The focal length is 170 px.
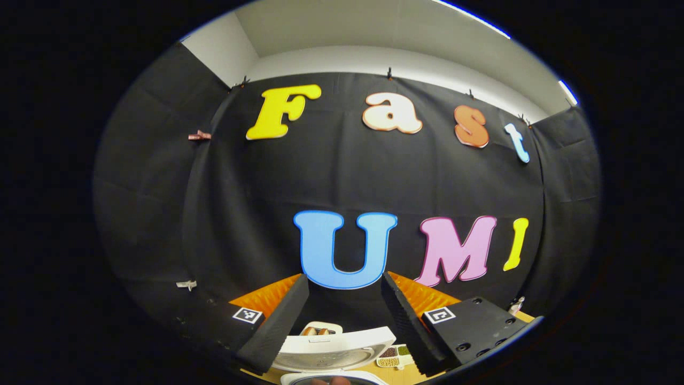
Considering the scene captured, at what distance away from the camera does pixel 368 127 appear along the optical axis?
0.60 metres

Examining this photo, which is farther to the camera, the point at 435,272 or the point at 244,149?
the point at 244,149

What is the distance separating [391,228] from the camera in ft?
1.72

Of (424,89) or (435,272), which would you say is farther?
(424,89)

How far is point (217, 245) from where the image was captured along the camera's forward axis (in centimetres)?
51.6

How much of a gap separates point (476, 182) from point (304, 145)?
0.68 m

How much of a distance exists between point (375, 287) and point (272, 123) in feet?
2.63

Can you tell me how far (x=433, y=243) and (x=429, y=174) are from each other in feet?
0.89

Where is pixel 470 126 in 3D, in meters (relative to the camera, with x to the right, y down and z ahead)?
(0.595, -0.364, 0.564)

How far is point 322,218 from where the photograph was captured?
54.0cm

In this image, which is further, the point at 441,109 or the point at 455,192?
the point at 441,109

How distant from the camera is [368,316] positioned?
0.46 metres

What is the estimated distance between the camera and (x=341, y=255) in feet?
1.69

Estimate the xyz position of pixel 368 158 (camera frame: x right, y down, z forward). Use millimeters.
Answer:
(91, -151, 578)

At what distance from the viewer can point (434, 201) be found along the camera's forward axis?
1.746 ft

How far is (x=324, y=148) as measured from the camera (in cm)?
58.7

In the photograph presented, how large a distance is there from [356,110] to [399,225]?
20.82 inches

